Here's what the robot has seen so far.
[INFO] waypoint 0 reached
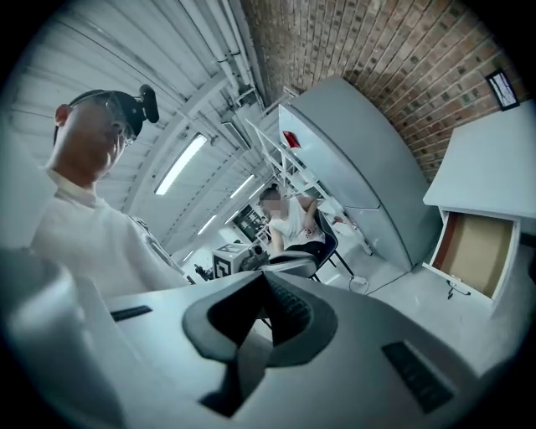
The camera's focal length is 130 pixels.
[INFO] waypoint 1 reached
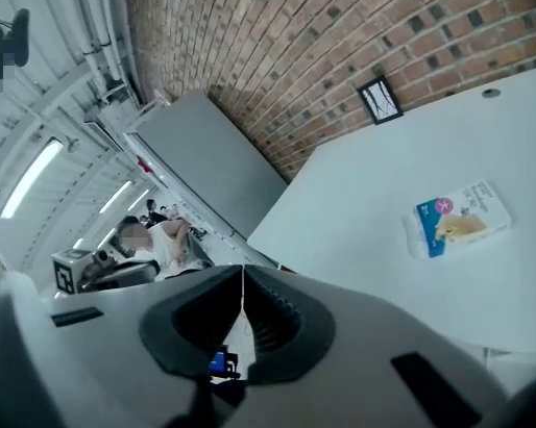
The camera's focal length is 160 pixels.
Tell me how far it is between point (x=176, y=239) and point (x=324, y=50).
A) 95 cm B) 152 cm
B
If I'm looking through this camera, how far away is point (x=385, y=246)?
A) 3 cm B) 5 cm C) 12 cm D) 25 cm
D
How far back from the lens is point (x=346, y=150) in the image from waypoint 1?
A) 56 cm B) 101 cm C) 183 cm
A
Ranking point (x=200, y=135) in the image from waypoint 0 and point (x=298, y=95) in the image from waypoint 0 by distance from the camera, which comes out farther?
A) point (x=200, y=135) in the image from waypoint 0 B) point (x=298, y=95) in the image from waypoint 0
A
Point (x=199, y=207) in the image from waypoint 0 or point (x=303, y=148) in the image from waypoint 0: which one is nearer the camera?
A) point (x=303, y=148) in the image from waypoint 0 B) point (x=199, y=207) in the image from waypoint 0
A
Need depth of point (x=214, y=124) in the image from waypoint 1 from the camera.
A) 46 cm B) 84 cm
B
